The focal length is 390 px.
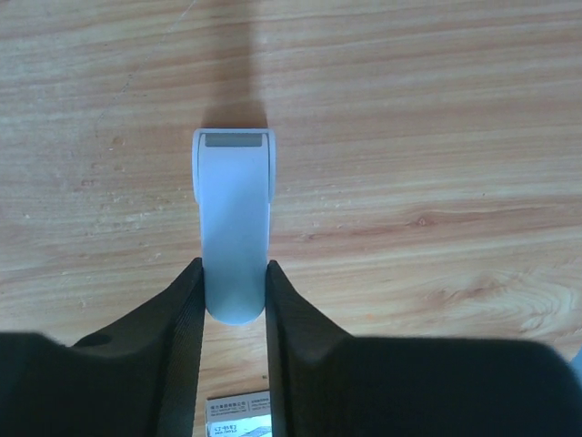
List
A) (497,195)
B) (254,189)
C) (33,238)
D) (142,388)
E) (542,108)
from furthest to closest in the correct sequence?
1. (497,195)
2. (542,108)
3. (33,238)
4. (254,189)
5. (142,388)

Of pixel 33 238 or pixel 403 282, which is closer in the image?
pixel 33 238

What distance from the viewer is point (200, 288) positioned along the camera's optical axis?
12.0 cm

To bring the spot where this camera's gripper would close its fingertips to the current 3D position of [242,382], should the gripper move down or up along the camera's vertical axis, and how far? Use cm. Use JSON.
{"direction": "down", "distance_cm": 8.1}

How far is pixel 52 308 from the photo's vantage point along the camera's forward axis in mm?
172

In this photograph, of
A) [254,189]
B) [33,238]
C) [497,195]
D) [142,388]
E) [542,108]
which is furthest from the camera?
[497,195]

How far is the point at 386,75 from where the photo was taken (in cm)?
14.6

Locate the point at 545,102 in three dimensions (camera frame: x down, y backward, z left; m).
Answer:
(-0.048, -0.170, -0.103)

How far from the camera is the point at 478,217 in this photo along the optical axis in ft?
0.653

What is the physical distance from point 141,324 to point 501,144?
16.4cm

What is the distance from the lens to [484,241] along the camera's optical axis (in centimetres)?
21.0

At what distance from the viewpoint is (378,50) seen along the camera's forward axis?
14.0 centimetres

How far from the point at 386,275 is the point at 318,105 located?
4.04 inches

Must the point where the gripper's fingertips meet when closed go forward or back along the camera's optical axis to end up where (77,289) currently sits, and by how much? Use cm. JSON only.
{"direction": "forward", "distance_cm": 2.1}

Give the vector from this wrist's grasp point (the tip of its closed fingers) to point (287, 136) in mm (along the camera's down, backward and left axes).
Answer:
(-50, -3, -19)

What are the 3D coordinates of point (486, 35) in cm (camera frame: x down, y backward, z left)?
(-6.6, -14.7, -7.0)

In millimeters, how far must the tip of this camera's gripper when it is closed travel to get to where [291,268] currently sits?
48

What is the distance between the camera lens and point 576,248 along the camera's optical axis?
0.230m

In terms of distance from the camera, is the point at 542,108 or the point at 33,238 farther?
the point at 542,108

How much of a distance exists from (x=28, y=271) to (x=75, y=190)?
4.8cm

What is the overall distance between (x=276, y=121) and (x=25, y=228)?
10.9 centimetres

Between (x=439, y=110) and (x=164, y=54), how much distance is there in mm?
107

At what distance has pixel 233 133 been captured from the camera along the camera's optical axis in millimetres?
129

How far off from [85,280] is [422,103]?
0.528 ft

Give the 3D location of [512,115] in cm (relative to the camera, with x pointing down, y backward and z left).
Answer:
(-4.3, -16.9, -9.0)

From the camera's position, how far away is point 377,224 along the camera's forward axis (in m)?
0.187

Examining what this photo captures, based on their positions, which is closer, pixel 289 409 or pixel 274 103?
pixel 289 409
